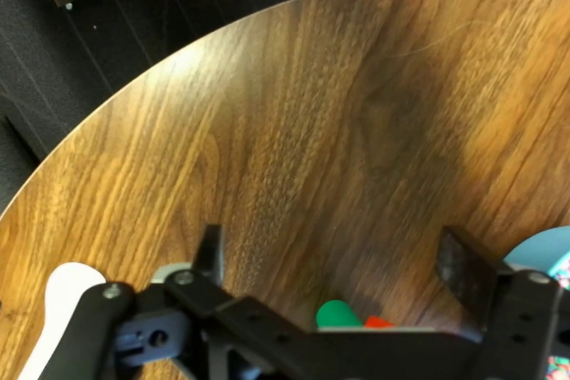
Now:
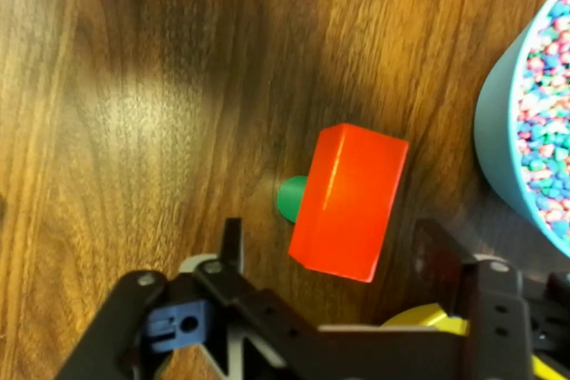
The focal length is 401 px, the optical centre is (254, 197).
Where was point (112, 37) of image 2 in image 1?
[221, 176]
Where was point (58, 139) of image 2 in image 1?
[161, 246]
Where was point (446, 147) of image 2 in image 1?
hidden
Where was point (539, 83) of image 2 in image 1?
hidden
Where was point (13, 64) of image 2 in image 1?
[139, 185]
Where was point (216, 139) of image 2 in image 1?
[282, 263]
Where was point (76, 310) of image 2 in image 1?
[148, 367]
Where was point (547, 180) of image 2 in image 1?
hidden
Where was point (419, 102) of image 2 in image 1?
hidden
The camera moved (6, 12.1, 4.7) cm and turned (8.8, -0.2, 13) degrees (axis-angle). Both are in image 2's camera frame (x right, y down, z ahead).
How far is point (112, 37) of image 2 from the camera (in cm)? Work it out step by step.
Same point in image 1: (221, 176)
Lens distortion: small
With the camera's turn undone = (221, 176) rotated by (-8.8, 0.2, -13) degrees = (225, 245)
Shift in y = 245 - 37 = 208 px
Pixels from centre = 245 - 197 = 48 px
Depth = (focal length * move down - pixels from centre * move ahead) / shift = (401 * 12.1 - 48 * 4.7) / 208 = (4852.1 - 225.6) / 208 = 4626.5 / 208 = 22.2 cm
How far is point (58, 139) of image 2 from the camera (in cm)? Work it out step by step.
Same point in image 1: (161, 246)
Lens distortion: small
With the camera's turn undone = (161, 246) rotated by (-8.8, 0.2, -13) degrees = (180, 330)
Shift in y = 330 - 139 = 191 px
Pixels from centre = 330 - 197 = 133 px
Depth = (focal length * move down - pixels from centre * move ahead) / shift = (401 * 12.1 - 133 * 4.7) / 191 = (4852.1 - 625.1) / 191 = 4227 / 191 = 22.1 cm
